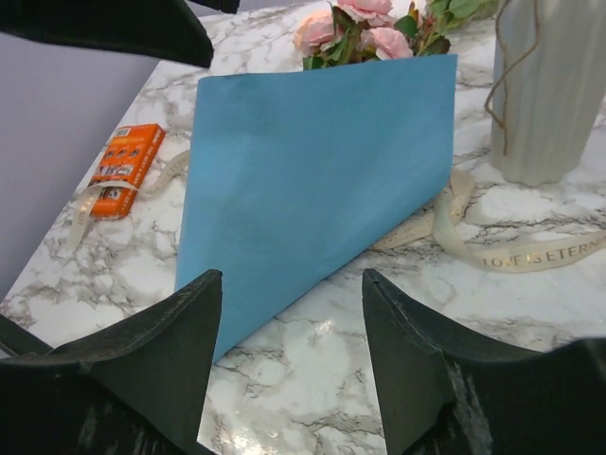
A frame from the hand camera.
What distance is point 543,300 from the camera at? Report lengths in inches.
12.9in.
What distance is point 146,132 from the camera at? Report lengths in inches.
25.5in.
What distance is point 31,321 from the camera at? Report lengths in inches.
22.6in.
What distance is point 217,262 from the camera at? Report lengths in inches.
14.6in.
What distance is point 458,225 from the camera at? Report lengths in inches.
15.3in.
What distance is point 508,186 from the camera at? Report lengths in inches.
15.2in.
